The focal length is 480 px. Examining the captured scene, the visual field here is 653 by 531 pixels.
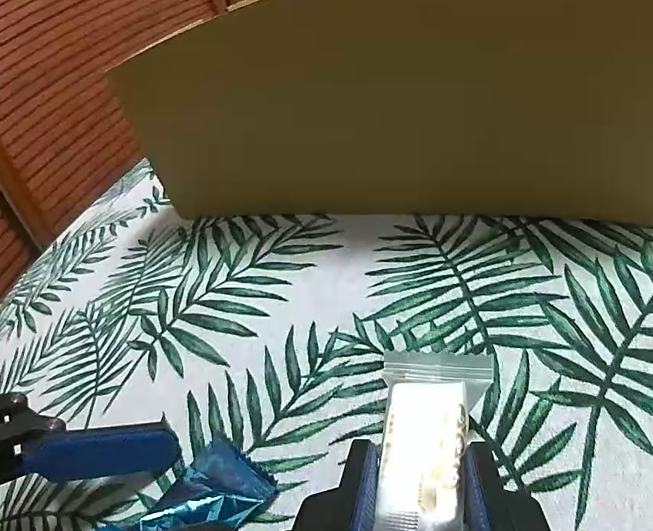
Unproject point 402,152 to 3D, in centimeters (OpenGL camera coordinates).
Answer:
(3.4, 5.3, -21.6)

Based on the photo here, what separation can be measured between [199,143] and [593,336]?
23.4 cm

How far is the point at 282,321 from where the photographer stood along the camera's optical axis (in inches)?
8.22

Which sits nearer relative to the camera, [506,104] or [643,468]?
[643,468]

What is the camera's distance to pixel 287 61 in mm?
207

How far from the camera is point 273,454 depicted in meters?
0.155

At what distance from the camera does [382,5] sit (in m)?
0.168

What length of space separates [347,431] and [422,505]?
0.049 metres

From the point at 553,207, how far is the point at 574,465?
12.3cm

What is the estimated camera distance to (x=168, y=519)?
13.6 centimetres

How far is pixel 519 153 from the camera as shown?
0.612 ft

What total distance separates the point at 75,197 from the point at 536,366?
89.7 centimetres

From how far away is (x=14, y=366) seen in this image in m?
0.284

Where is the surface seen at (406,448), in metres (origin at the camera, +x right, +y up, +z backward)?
(0.020, -0.047, -0.115)

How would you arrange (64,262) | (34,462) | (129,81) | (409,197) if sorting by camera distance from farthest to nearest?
(64,262) → (129,81) → (409,197) → (34,462)

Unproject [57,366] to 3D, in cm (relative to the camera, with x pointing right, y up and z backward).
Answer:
(-17.0, -5.4, -25.7)

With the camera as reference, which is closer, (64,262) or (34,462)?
(34,462)

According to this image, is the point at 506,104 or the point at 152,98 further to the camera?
the point at 152,98

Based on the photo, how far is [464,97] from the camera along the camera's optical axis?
7.15 inches

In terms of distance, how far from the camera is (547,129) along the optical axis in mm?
172

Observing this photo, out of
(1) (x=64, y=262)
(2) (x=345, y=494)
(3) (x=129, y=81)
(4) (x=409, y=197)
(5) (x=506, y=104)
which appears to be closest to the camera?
(2) (x=345, y=494)

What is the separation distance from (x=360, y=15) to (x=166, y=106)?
0.453 feet

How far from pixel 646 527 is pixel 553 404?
0.050m
